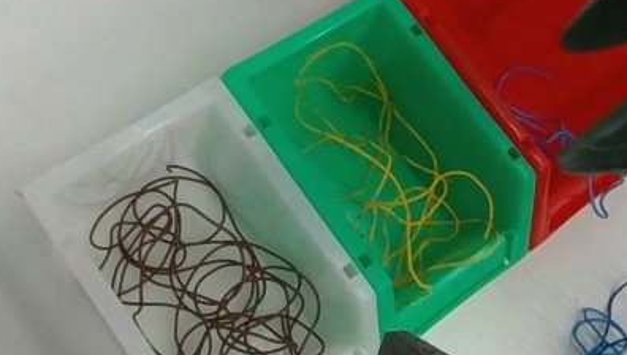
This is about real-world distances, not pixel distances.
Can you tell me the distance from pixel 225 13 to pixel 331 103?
0.312 feet

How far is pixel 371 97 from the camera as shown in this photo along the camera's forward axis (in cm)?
46.5

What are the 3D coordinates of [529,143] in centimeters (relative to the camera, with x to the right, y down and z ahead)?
(11.7, -1.7, 41.3)

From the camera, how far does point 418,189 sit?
0.461 meters

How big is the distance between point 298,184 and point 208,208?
80mm

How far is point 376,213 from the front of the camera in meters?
0.450

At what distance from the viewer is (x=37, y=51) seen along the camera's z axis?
1.388 feet

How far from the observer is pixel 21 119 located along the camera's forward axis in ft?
1.325

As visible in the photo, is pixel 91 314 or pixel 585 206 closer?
pixel 91 314

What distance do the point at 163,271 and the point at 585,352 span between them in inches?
10.91

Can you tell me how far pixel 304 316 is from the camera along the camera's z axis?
1.321 ft

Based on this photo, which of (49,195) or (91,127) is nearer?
(49,195)

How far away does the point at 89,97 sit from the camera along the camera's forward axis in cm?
42.3

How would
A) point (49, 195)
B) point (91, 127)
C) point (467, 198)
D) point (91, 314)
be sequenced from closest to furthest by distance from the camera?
point (49, 195)
point (91, 314)
point (91, 127)
point (467, 198)

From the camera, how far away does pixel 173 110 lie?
1.167ft

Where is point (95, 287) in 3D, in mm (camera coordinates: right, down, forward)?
(-103, 52, 311)

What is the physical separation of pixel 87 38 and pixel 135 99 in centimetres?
5.1

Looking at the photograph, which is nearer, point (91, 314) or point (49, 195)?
point (49, 195)

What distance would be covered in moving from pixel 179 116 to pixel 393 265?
0.557 feet

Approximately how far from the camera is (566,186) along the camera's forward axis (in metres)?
0.451

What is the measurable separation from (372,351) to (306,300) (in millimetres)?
48

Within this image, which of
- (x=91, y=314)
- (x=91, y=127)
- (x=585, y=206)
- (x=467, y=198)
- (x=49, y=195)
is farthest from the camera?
(x=585, y=206)

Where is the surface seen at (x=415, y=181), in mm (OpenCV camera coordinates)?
(63, 4, 464)
